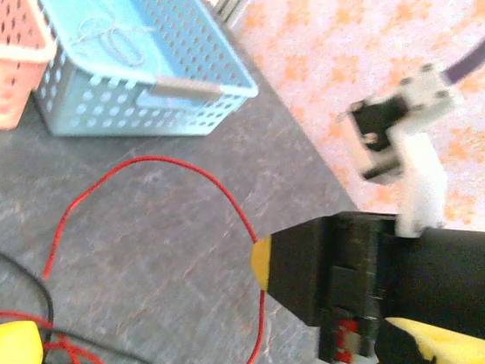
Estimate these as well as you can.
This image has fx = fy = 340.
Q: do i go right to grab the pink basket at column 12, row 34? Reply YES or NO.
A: NO
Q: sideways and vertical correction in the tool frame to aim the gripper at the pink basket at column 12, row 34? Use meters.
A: Left by 0.150 m, up by 0.080 m.
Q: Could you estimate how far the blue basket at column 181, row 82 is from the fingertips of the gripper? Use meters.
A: roughly 0.239 m
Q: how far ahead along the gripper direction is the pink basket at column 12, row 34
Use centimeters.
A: About 22.2 cm.
